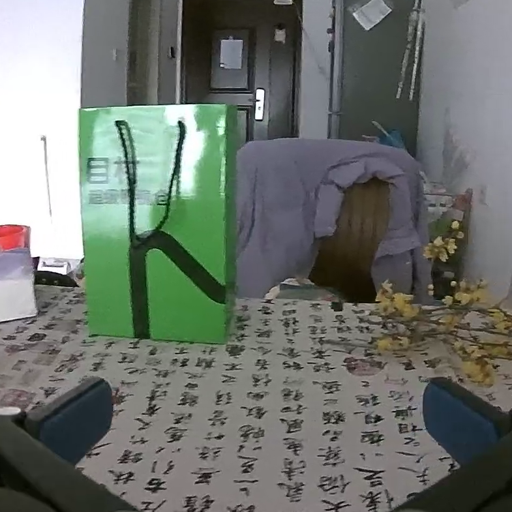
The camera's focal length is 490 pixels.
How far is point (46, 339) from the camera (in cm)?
57.2
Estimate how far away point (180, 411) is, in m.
0.453
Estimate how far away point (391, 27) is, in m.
2.861
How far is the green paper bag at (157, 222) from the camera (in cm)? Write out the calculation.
Real size ~ 27.9 cm
Endpoints: (157, 105), (157, 339)
Size in pixels = 339 - 105 = 234 px
Depth = focal length * real size / size in pixels = 490 * 27.9 / 234 = 58.4 cm
